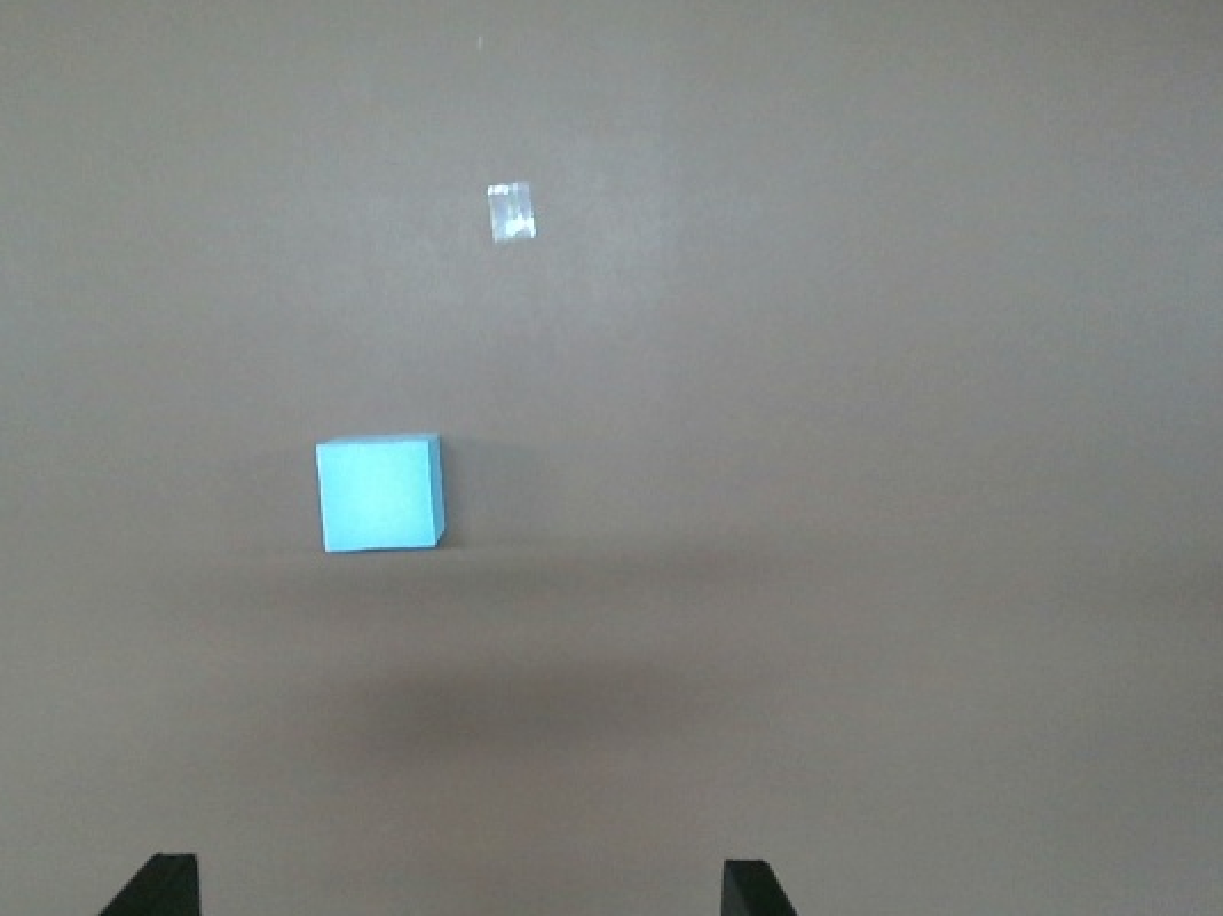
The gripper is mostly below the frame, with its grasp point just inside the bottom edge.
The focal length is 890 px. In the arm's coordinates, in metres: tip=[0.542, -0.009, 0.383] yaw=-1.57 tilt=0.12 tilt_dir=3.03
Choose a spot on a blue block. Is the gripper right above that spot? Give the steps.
Blue block: at (381, 493)
Going straight down, the gripper lands at: (512, 504)
Offset right in the image: about -0.074 m
Offset up in the image: about 0.017 m
Image right, in the arm's axes = (cos(yaw), sin(yaw)) = (cos(-1.57), sin(-1.57)) = (0.001, -1.000)
Image up, in the arm's axes = (-sin(yaw), cos(yaw)) = (1.000, 0.001)
Move = offset right * image right + offset up * image up = -0.074 * (0.001, -1.000) + 0.017 * (1.000, 0.001) = (0.017, 0.074) m
New position = tip + move = (0.542, -0.009) + (0.017, 0.074) = (0.559, 0.065) m
Length of the move = sqrt(0.017^2 + 0.074^2) = 0.076 m
Lined up (within 0.02 m)? 0.076 >= 0.02, so no
